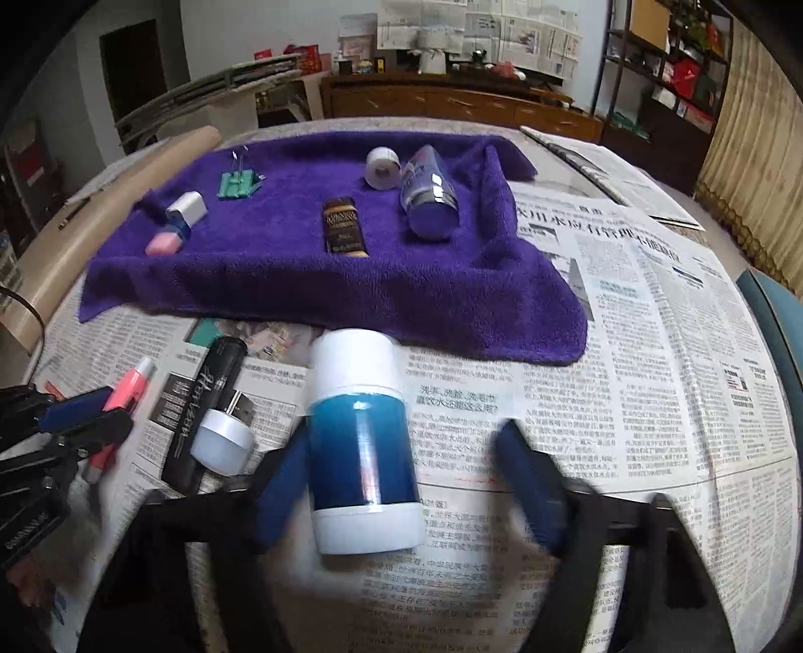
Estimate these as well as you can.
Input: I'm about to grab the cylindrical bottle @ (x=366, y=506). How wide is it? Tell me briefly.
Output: My estimate is 3.1 cm.
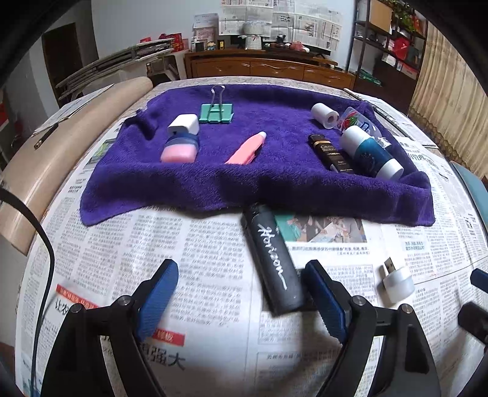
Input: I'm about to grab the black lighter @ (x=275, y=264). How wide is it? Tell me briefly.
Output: My estimate is 2.2 cm.
